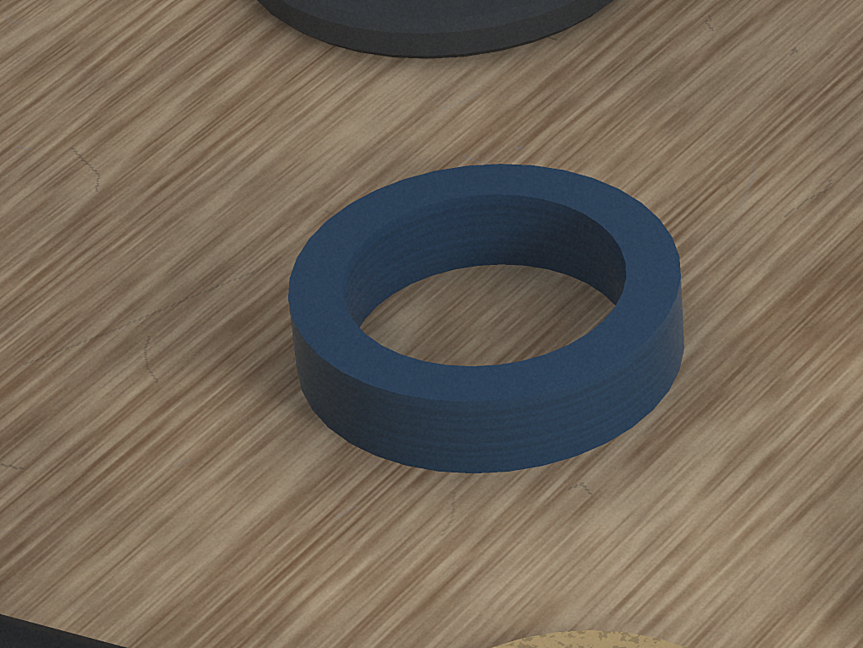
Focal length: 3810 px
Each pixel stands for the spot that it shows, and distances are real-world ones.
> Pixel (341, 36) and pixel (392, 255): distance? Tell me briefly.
I'd say 12.2 centimeters.
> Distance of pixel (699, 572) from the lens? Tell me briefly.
Pixel (699, 572) sits about 95.1 centimeters away.
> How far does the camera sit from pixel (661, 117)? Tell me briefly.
It's roughly 111.1 centimeters from the lens.
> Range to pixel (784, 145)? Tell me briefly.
It's roughly 109.5 centimeters from the lens.
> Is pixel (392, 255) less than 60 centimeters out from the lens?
No
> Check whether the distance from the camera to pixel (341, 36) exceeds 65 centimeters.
Yes
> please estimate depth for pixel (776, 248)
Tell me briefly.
Approximately 105.6 centimeters.
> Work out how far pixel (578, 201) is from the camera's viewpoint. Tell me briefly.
I'd estimate 104.0 centimeters.
